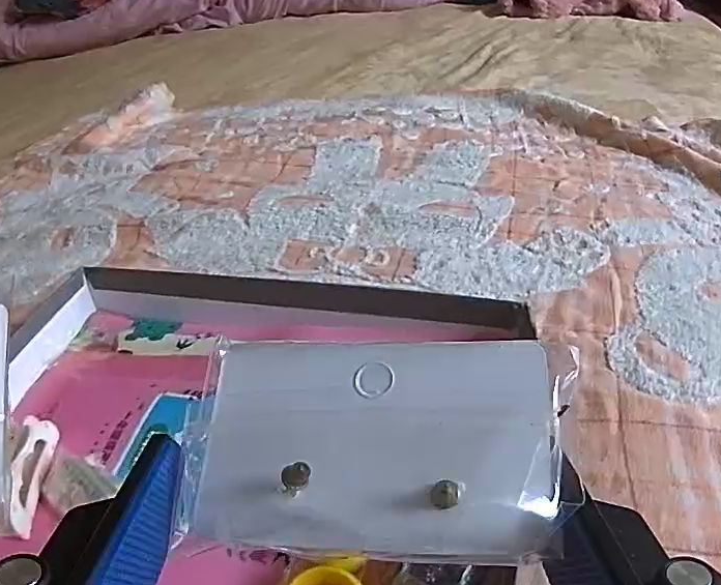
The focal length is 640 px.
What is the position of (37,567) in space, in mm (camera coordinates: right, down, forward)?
(-43, 37, 72)

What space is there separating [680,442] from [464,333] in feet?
0.457

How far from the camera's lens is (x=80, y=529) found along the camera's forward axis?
8.4 centimetres

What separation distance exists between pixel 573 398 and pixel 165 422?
226mm

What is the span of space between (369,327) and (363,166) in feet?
0.908

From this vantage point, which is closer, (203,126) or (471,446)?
(471,446)

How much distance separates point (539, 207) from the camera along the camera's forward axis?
0.529 m

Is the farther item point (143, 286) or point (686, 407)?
point (143, 286)

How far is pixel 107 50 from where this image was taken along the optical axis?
4.525 feet

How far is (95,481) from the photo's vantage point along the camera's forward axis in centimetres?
27.4

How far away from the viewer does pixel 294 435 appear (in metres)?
0.113

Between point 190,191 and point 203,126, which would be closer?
point 190,191

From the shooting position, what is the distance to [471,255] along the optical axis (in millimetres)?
469

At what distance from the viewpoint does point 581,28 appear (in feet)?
3.768

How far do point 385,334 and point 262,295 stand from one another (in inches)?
3.21

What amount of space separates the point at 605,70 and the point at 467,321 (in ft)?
2.345

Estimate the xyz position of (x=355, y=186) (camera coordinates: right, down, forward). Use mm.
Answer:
(-4, -97, 580)

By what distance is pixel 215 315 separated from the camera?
1.339 feet

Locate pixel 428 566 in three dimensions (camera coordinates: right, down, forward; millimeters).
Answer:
(26, 106, 229)

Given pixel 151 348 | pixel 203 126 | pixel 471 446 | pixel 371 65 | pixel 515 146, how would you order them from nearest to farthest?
pixel 471 446, pixel 151 348, pixel 515 146, pixel 203 126, pixel 371 65

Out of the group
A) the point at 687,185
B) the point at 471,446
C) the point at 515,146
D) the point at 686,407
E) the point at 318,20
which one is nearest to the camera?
the point at 471,446

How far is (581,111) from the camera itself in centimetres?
67.2

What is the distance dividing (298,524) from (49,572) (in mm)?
44
